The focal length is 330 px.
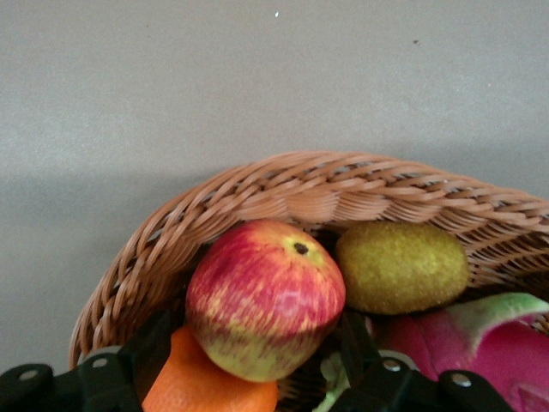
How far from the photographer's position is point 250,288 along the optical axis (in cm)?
13.1

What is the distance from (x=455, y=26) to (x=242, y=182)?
0.161 m

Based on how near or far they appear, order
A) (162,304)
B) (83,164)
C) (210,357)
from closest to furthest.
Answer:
1. (210,357)
2. (162,304)
3. (83,164)

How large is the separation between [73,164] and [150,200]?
5.0 centimetres

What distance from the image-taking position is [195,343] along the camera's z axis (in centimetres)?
15.7

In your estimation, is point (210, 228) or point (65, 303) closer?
point (210, 228)

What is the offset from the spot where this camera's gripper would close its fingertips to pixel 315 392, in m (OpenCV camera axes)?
(0.034, 0.052, 0.042)

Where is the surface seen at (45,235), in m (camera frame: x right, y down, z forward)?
(-0.145, 0.016, 0.206)

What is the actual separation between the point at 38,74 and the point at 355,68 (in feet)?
0.604

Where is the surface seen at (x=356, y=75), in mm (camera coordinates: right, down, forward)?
(47, -80, 196)

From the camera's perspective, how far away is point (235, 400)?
0.144 m

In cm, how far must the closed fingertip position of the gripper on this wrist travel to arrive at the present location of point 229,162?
10.0

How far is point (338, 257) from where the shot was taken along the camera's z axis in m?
0.168

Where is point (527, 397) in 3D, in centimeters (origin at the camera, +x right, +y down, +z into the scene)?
(9.5, 7.1, 12.5)

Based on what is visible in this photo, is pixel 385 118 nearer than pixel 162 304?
No

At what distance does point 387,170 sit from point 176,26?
144mm

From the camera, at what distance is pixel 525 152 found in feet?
0.682

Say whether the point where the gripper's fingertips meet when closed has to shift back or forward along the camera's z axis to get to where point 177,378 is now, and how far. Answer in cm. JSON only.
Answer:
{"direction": "back", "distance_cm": 1.8}

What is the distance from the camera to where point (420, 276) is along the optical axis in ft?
0.499

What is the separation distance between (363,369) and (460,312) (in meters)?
0.064

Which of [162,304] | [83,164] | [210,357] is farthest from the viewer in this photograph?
[83,164]

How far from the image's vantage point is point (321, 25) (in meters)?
0.191

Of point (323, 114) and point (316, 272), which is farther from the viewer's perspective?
point (323, 114)

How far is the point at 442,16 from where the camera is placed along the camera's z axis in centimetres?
19.2

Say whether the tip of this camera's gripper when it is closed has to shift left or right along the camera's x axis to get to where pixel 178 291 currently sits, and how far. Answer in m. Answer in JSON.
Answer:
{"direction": "left", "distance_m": 0.044}

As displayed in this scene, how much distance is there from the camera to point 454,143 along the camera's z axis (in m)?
0.205

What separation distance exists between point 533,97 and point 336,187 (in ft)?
0.507
